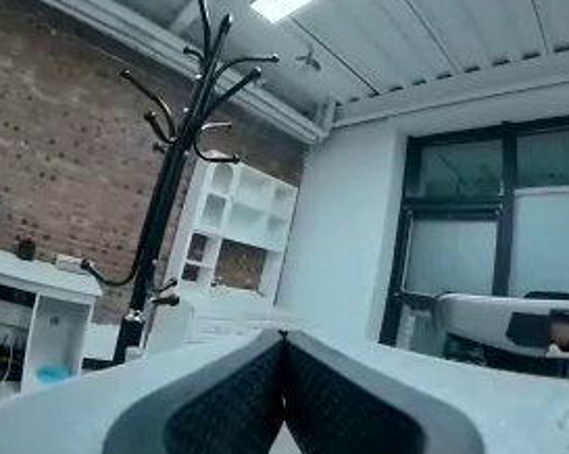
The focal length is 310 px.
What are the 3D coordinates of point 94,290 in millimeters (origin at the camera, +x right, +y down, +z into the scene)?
(-1145, 412, 1755)

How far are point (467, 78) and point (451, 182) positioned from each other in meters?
0.96

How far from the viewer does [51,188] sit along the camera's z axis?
1938mm

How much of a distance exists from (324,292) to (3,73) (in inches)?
124.26

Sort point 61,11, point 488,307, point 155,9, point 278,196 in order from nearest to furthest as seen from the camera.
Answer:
point 488,307 < point 61,11 < point 155,9 < point 278,196

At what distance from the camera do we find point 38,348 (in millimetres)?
1863

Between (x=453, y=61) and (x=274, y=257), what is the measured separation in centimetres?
239.5

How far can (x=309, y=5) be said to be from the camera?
1.89 meters

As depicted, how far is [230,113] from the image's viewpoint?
112.88 inches

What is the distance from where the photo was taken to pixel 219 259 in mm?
2843

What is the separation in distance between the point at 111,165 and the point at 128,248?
2.191 feet

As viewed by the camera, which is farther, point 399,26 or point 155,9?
point 155,9

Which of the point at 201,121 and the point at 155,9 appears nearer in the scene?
the point at 201,121

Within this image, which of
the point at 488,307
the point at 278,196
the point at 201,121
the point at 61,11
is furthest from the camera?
the point at 278,196

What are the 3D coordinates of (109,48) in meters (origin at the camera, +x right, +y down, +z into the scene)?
(-1.413, -1.389, 2.064)

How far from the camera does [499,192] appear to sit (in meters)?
2.37

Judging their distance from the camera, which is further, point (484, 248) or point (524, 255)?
point (484, 248)

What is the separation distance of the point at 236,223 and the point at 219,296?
64.2cm

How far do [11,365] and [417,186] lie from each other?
361.0 centimetres

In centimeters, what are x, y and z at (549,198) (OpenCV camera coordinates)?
(205.1, -15.8, 202.0)

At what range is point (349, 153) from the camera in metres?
3.08

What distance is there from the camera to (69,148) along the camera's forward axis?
6.534ft

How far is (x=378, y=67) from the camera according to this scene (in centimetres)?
243.4
